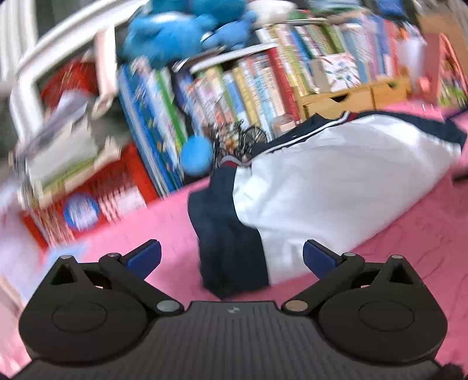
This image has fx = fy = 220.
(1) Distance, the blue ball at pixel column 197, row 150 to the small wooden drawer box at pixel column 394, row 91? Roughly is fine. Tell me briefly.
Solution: Close to 23 inches.
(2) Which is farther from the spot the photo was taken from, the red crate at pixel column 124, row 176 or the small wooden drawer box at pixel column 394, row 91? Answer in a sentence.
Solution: I'd go with the small wooden drawer box.
